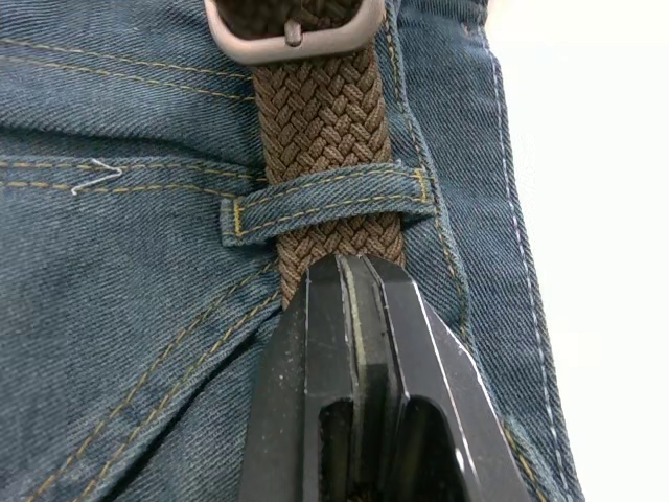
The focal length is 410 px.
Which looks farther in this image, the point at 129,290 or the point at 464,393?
the point at 129,290

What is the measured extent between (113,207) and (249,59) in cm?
4.5

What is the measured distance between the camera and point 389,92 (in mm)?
112

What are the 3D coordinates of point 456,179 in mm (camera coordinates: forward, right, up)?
(112, 34, 19)

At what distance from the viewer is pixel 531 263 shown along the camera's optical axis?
10.2 centimetres

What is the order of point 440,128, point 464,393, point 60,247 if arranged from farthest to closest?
1. point 440,128
2. point 60,247
3. point 464,393

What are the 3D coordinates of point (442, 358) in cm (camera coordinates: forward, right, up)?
(6.1, 1.6, -1.6)

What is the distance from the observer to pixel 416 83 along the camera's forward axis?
11.9 centimetres

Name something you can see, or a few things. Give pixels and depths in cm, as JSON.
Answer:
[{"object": "buckle", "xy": [296, 31], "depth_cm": 8.9}, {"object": "belt", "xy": [324, 127], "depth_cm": 9.7}]

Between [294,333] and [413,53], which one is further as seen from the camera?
[413,53]

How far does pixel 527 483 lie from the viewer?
0.078 metres

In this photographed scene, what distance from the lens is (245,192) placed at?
0.107 meters

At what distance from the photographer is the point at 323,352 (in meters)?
0.060

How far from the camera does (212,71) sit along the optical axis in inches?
4.31

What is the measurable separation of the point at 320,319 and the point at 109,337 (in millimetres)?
47

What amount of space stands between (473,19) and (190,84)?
0.285 feet

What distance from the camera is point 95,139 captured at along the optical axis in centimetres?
9.5

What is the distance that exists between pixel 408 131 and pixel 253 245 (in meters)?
0.050
